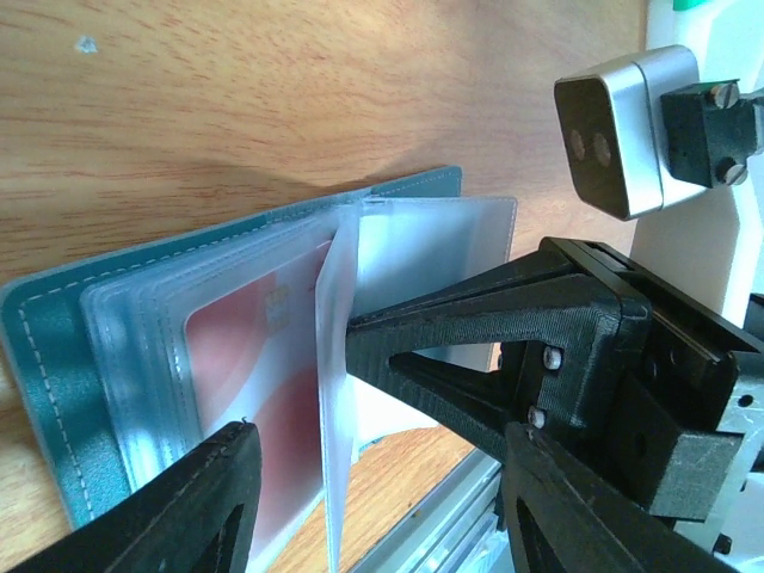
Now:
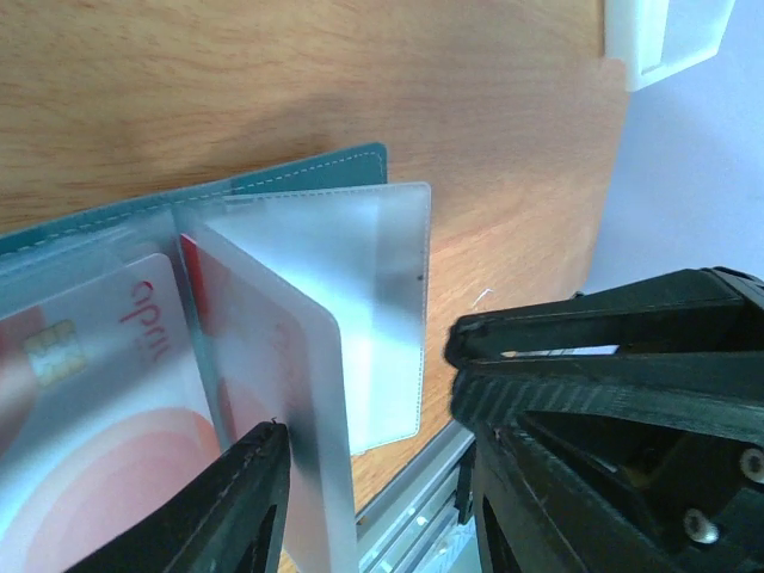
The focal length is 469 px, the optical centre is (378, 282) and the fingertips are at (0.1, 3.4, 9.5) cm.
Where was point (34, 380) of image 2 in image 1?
[267, 323]
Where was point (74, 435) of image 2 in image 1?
[280, 372]
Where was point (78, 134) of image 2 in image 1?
[301, 147]
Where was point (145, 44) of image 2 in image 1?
[346, 85]
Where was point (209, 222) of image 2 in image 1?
[361, 218]
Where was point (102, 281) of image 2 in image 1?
[304, 257]
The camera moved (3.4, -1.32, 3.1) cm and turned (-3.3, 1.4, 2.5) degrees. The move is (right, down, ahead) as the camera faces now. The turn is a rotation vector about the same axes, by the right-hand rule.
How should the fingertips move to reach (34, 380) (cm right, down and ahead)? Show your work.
Same point in image 1: (267, 323)
Lens distortion: small
Without the rotation = (267, 323) rotated by (3.3, -1.4, -2.5) degrees = (257, 301)
Shift in x = 257 − 34 = 223 px
Pixels from centre = 257 − 378 = -121 px
Depth = (focal length × move right − pixels from centre × move ahead) / shift = (469 × 3.4 − (-121) × 3.1) / 223 = (1594.6 − (-375.1)) / 223 = 1969.7 / 223 = 8.8 cm
Right of the camera = (x − centre x) × depth / focal length = (34 − 378) × 8.8 / 469 = -6.5 cm
Down from the camera = (y − centre y) × depth / focal length = (380 − 282) × 8.8 / 469 = 1.8 cm
From the fingertips = (right, down, depth) − fingertips = (-6.5, 1.8, 8.8) − (0.1, 3.4, 9.5) = (-6.6, -1.6, -0.7) cm
Between the fingers? no
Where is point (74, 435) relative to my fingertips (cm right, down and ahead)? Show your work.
Same point in image 1: (280, 372)
Lens distortion: small
Without the rotation = (280, 372) rotated by (3.3, -1.4, -2.5) degrees = (272, 349)
Shift in x = 272 − 74 = 198 px
Pixels from centre = 272 − 378 = -106 px
Depth = (focal length × move right − pixels from centre × move ahead) / shift = (469 × 3.4 − (-106) × 3.1) / 198 = (1594.6 − (-328.6)) / 198 = 1923.2 / 198 = 9.7 cm
Right of the camera = (x − centre x) × depth / focal length = (74 − 378) × 9.7 / 469 = -6.3 cm
Down from the camera = (y − centre y) × depth / focal length = (435 − 282) × 9.7 / 469 = 3.2 cm
From the fingertips = (right, down, depth) − fingertips = (-6.3, 3.2, 9.7) − (0.1, 3.4, 9.5) = (-6.4, -0.2, 0.2) cm
Between the fingers? no
